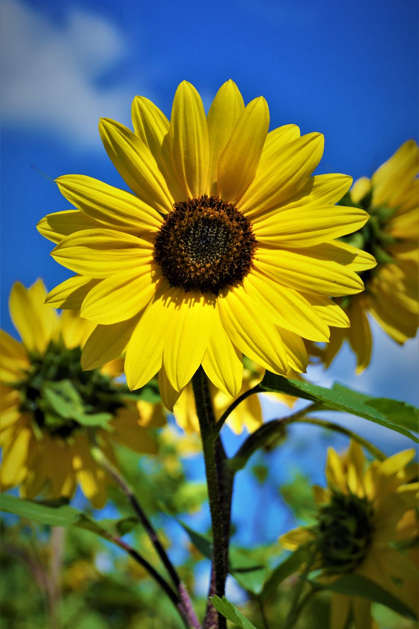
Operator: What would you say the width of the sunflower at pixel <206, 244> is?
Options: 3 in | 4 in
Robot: 4 in
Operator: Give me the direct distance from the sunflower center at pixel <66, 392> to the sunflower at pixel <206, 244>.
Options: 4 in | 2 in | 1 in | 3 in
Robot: 4 in
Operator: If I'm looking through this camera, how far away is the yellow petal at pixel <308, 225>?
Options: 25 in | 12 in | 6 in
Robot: 12 in
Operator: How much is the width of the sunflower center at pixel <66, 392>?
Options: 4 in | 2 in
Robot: 2 in
